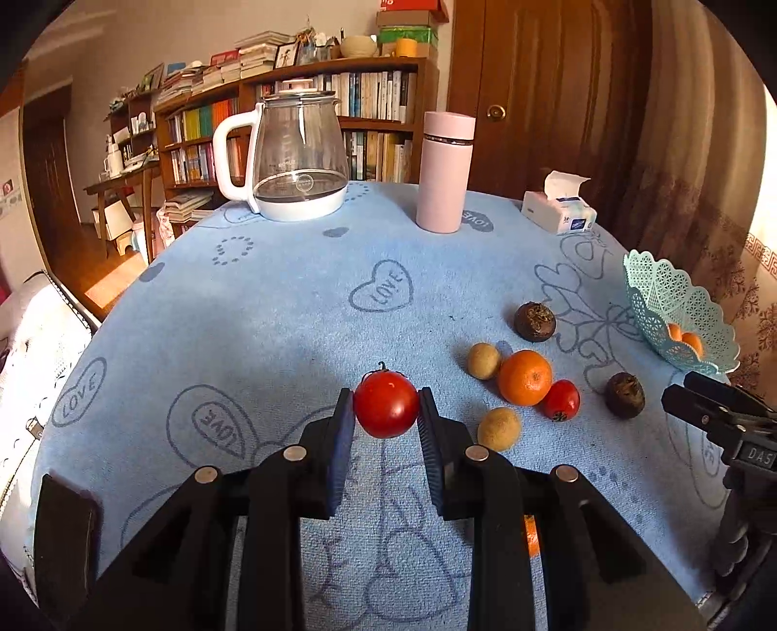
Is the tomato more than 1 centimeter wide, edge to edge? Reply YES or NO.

YES

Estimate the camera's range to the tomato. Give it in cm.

It's roughly 10.7 centimeters from the lens.

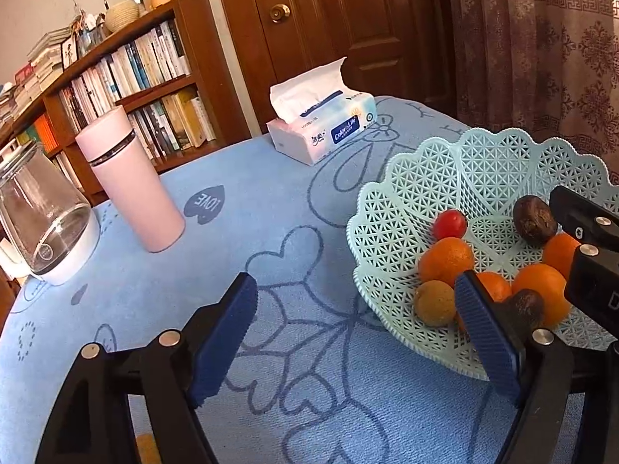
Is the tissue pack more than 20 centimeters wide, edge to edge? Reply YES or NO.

NO

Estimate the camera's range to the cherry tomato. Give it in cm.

It's roughly 22.4 centimeters from the lens.

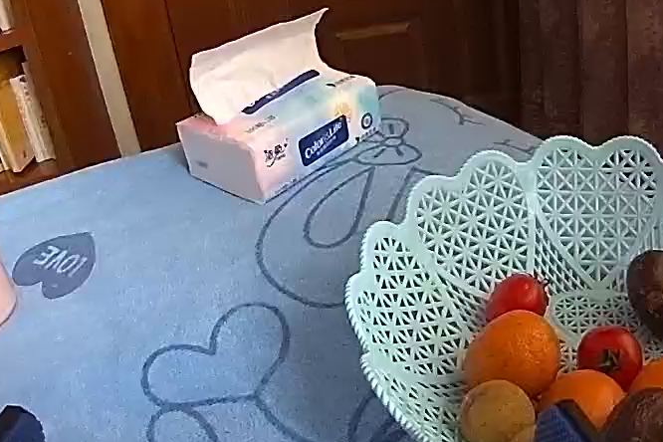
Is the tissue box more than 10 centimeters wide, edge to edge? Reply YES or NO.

YES

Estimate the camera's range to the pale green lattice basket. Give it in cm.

It's roughly 28.8 centimeters from the lens.

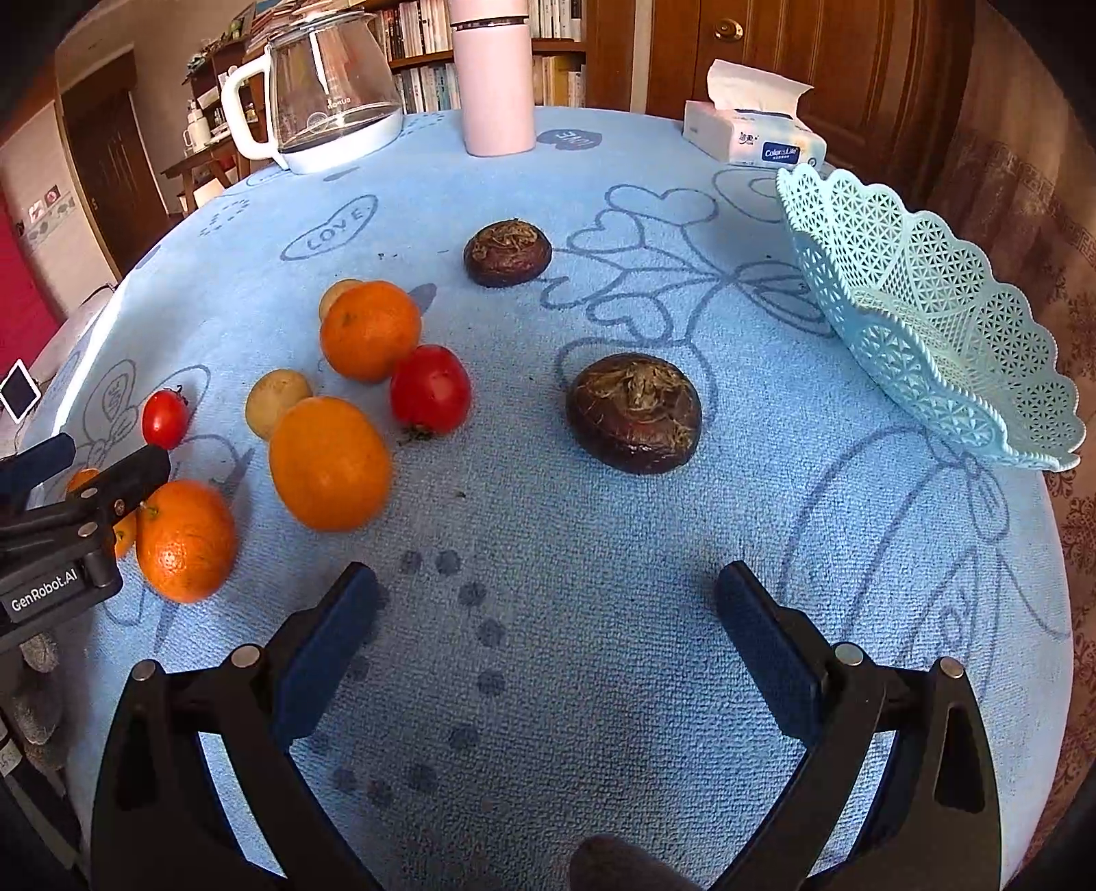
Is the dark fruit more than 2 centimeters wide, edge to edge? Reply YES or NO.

YES

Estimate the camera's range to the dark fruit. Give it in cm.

It's roughly 11.8 centimeters from the lens.

